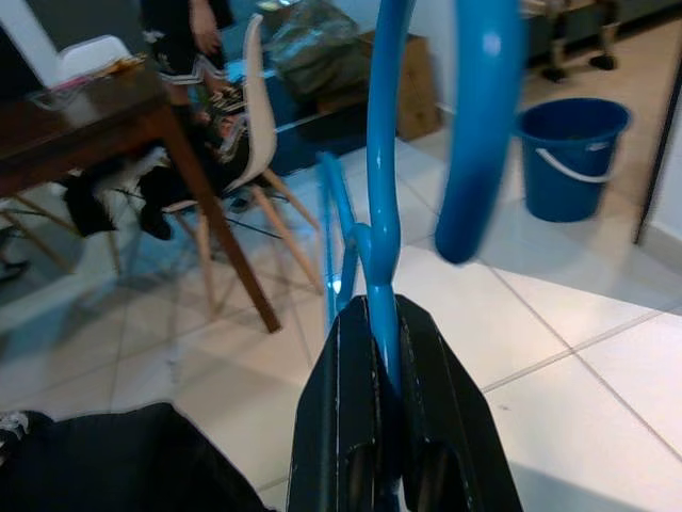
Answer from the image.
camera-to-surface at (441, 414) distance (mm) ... 68
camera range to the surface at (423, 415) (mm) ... 67
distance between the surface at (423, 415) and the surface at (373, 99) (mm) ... 72
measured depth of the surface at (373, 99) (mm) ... 104
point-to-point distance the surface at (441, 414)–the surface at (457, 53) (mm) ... 52
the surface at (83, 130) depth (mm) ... 853
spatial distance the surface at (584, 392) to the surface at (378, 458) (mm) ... 995
